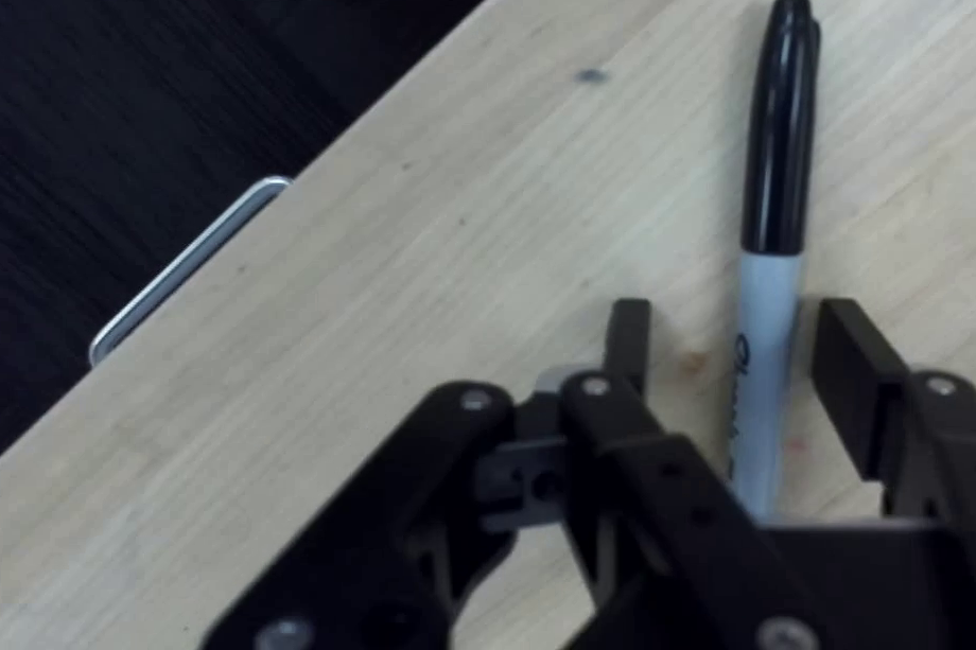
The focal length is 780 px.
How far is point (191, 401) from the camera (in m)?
0.169
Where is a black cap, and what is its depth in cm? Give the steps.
Position in the image: (788, 59)
Endpoints: (750, 120), (813, 126)
Size in pixels = √((813 − 750)² + (126 − 120)²) = 63 px
True size ≈ 1.2 cm
Distance = focal length × true size / size in pixels = 780 × 1.2 / 63 = 14.9 cm
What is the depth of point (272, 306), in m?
0.166
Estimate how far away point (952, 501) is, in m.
0.096
